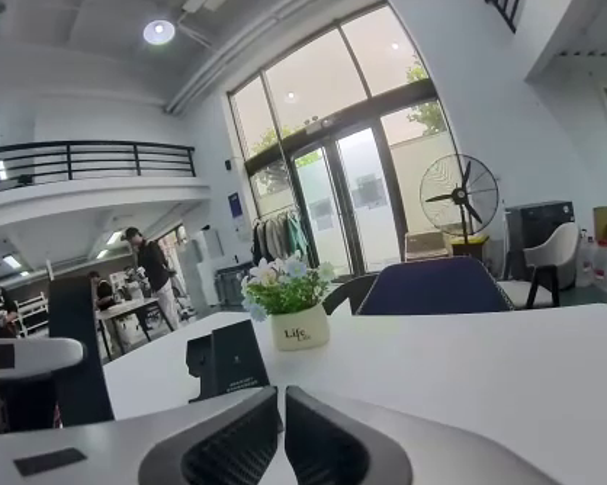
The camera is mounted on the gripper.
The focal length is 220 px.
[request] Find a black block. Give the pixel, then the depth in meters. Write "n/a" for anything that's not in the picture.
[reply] [227, 357], 0.26 m
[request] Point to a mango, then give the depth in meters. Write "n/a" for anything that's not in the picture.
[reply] n/a
